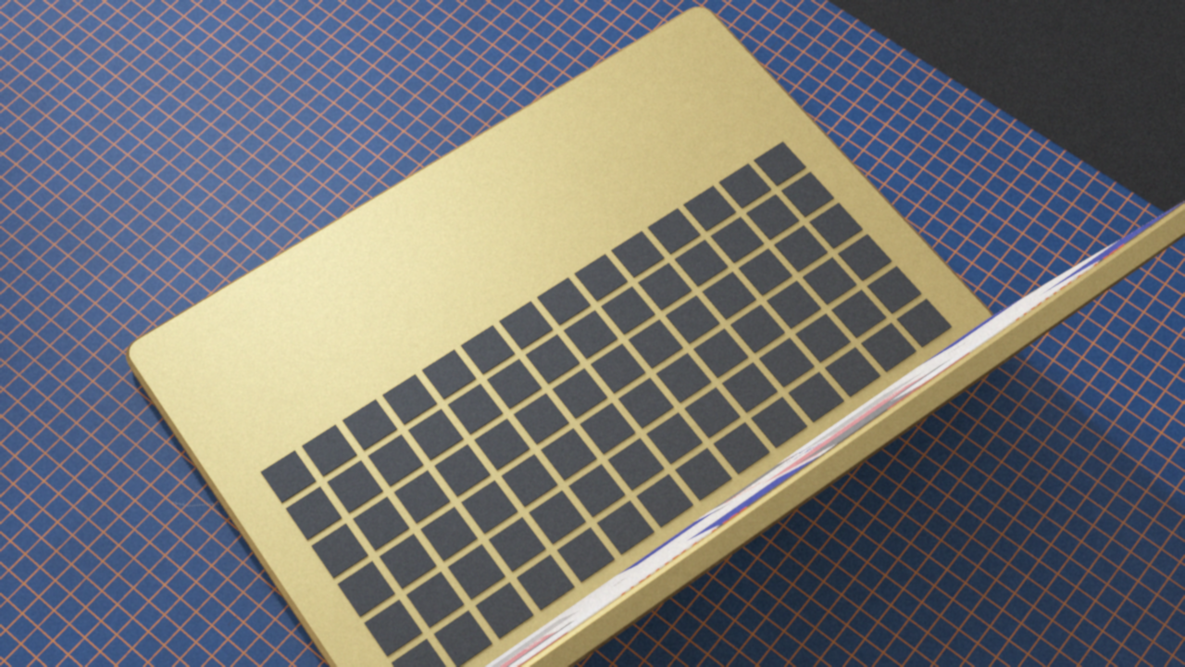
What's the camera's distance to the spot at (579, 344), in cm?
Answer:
72.4 cm
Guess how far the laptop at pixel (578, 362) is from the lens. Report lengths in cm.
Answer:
72.0 cm
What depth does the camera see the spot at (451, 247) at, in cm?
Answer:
74.6 cm
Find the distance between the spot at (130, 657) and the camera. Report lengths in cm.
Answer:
67.9 cm
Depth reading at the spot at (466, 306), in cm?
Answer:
73.3 cm
